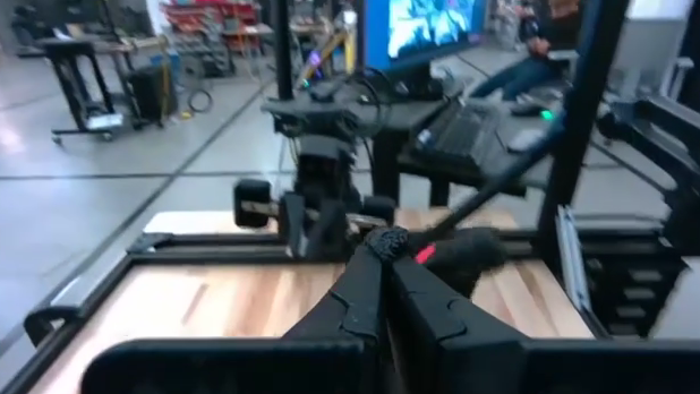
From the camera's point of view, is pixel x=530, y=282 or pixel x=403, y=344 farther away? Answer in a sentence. Comparing pixel x=403, y=344 with pixel x=530, y=282, the object at greater depth is pixel x=530, y=282.
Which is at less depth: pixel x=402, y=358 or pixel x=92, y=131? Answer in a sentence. Comparing pixel x=402, y=358 with pixel x=92, y=131, the nearer to the camera is pixel x=402, y=358.
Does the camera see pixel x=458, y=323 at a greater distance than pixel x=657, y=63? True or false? False.
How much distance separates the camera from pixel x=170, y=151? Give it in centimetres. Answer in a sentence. The camera depth at pixel x=170, y=151 is 337.8cm.
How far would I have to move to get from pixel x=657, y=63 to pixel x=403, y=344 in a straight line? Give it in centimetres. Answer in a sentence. Taking depth into account, pixel x=657, y=63 and pixel x=403, y=344 are 377.6cm apart.
